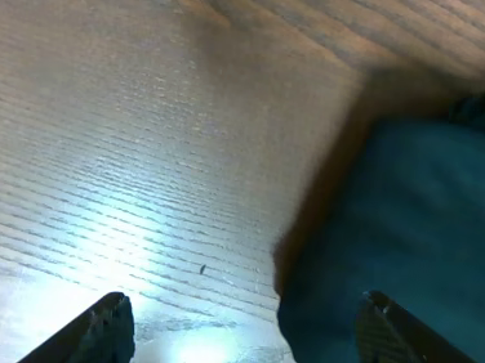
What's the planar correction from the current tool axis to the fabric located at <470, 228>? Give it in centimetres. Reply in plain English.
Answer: The sideways and vertical offset from the gripper's axis to the fabric located at <470, 228> is 11.8 cm right and 5.3 cm down.
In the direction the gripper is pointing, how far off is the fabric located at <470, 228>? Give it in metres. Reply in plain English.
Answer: Only counting the approach direction, the fabric located at <470, 228> is forward of the fingertip plane by 0.111 m.
